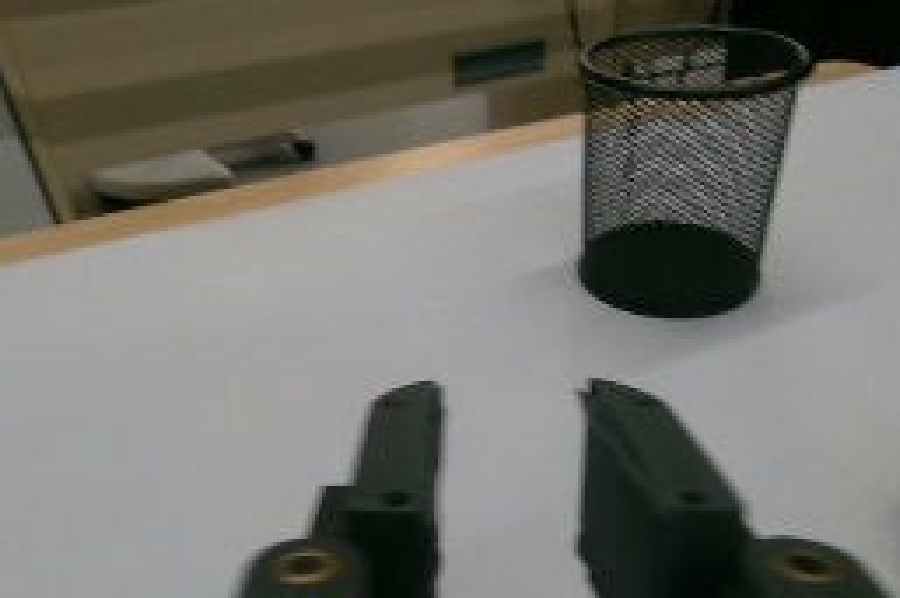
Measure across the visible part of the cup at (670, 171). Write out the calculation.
Actual size ≈ 7.4 cm
Opposite edges: (586, 171), (775, 171)
Size in pixels = 775 − 586 = 189 px
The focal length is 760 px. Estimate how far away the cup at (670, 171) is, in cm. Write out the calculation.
Depth = focal length × actual size ÷ size in pixels = 760 × 7.4 ÷ 189 = 29.8 cm
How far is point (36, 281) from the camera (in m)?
0.40
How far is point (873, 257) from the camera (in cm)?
36.1
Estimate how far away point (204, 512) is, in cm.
25.4
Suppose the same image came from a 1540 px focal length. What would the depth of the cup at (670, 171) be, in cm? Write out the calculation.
Depth = focal length × actual size ÷ size in pixels = 1540 × 7.4 ÷ 189 = 60.3 cm
